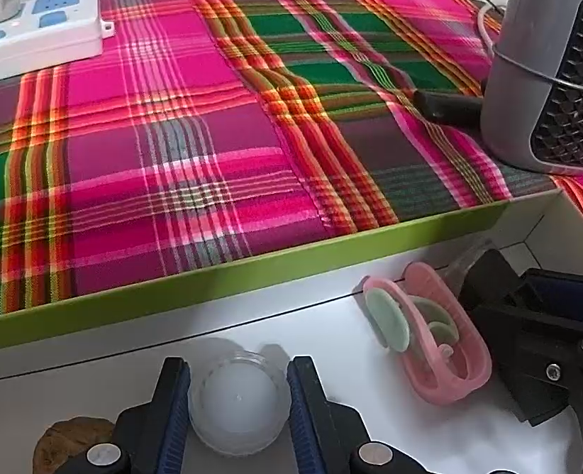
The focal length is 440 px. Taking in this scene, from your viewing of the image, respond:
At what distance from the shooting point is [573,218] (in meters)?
0.152

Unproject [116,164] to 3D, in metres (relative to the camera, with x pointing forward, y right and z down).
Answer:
(0.177, -0.075, -0.032)

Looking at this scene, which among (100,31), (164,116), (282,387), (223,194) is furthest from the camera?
(100,31)

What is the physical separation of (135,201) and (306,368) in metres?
0.099

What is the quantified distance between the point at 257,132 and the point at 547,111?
0.142 metres

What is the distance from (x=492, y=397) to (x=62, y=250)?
0.541 ft

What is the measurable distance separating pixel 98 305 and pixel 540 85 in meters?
0.199

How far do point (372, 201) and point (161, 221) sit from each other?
0.088 m

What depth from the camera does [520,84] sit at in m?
0.177

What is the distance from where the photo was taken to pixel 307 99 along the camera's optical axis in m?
0.225

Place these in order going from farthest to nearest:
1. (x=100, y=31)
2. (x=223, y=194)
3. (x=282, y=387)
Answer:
(x=100, y=31), (x=223, y=194), (x=282, y=387)

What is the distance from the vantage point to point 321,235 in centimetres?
16.8

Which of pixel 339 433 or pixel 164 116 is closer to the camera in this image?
pixel 339 433

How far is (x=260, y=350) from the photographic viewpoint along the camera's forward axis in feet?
0.438

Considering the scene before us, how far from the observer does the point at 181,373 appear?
108mm

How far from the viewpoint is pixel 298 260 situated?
0.120 m

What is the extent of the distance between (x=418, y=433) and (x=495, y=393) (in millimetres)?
34

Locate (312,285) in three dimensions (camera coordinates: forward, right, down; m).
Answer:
(0.133, 0.006, 0.015)

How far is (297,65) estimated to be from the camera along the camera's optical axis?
250mm

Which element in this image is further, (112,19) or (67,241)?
(112,19)

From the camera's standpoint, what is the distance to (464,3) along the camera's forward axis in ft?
1.322

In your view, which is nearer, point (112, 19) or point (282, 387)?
point (282, 387)

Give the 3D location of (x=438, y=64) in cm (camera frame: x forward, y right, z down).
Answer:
(28.4, 10.8, -12.3)
